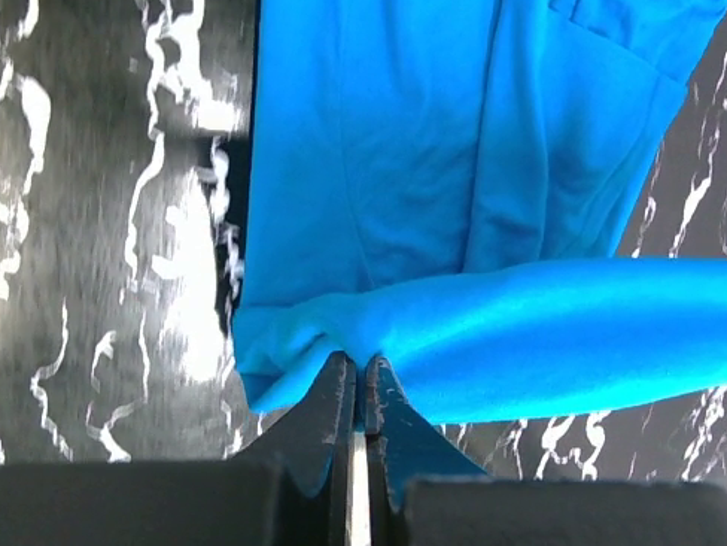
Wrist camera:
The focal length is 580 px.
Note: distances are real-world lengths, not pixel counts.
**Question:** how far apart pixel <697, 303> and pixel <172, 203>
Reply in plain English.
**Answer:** The 3D distance between pixel <697, 303> and pixel <172, 203> comes to 20.9 cm.

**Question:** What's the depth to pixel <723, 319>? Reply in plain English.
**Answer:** Looking through the camera, pixel <723, 319> is about 20.9 cm away.

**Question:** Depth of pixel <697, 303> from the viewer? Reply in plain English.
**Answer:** The image puts pixel <697, 303> at a depth of 20.5 cm.

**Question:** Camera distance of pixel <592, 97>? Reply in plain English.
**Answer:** From the lens, pixel <592, 97> is about 30.1 cm away.

